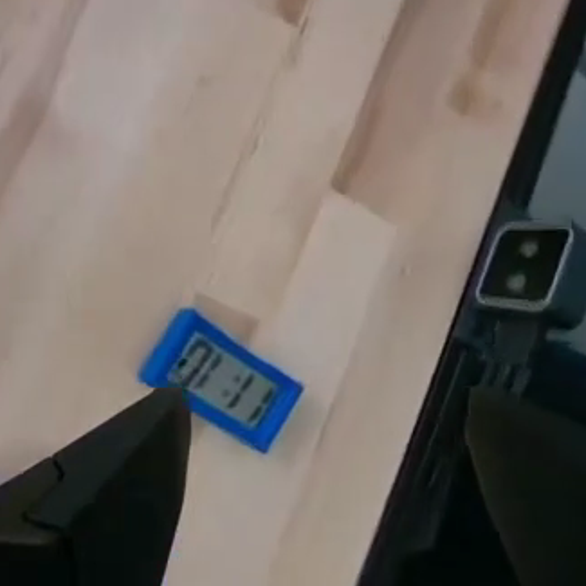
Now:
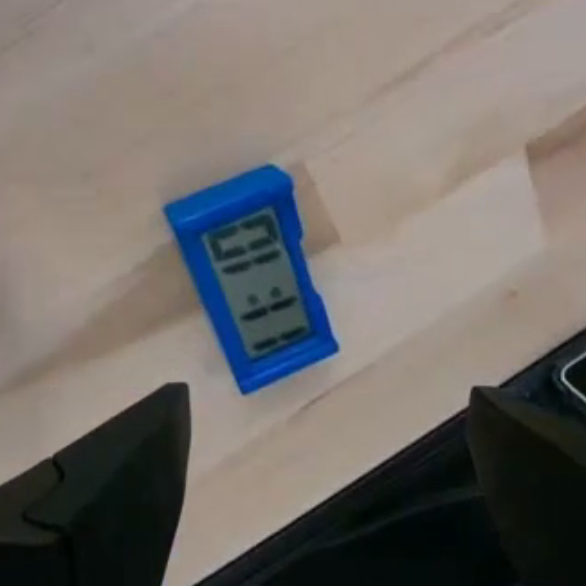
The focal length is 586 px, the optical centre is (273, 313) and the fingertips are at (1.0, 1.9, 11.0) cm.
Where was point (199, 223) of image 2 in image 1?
[161, 369]
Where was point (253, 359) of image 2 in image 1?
[255, 428]
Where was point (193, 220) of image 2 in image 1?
[158, 370]
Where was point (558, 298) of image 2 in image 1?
[439, 251]
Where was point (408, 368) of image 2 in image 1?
[371, 364]
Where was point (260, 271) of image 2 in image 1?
[217, 373]
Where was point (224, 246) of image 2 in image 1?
[184, 373]
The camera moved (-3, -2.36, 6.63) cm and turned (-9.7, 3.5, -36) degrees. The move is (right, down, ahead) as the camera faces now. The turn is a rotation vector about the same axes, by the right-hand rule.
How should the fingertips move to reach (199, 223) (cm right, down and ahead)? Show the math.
Match in image 1: (161, 369)
Lens distortion: small
Corrected for the turn = (161, 369) rotated by (9.7, -3.5, 36) degrees = (143, 187)
Disparity in x = 143 − 199 = -56 px
Pixels from centre = 143 − 273 = -130 px
Depth = (focal length × move right − pixels from centre × move ahead) ÷ disparity = (586 × (-3) − (-130) × 6.63) ÷ (-56) = (-1758 − (-861.9)) ÷ (-56) = -896.1 ÷ (-56) = 16.0 cm
Right of the camera = (x − centre x) × depth ÷ focal length = (199 − 273) × 16.0 ÷ 586 = -2.0 cm
Down from the camera = (y − centre y) × depth ÷ focal length = (223 − 313) × 16.0 ÷ 586 = -2.5 cm
From the fingertips = (right, down, depth) − fingertips = (-2.0, -2.5, 16.0) − (1.0, 1.9, 11.0) = (-3.0, -4.4, 5.0) cm
Is that point where the fingertips would close? no
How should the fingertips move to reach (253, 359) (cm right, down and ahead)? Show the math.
Match in image 1: (255, 428)
Lens distortion: small
Corrected for the turn = (255, 428) rotated by (9.7, -3.5, 36) degrees = (188, 291)
Disparity in y = 291 − 359 = -68 px
Pixels from centre = 291 − 313 = -22 px
Depth = (focal length × move down − pixels from centre × move ahead) ÷ disparity = (586 × (-2.36) − (-22) × 6.63) ÷ (-68) = (-1382.96 − (-145.86)) ÷ (-68) = -1237.1 ÷ (-68) = 18.2 cm
Right of the camera = (x − centre x) × depth ÷ focal length = (253 − 273) × 18.2 ÷ 586 = -0.6 cm
Down from the camera = (y − centre y) × depth ÷ focal length = (359 − 313) × 18.2 ÷ 586 = 1.4 cm
From the fingertips = (right, down, depth) − fingertips = (-0.6, 1.4, 18.2) − (1.0, 1.9, 11.0) = (-1.6, -0.5, 7.2) cm
Is that point where the fingertips would close? no
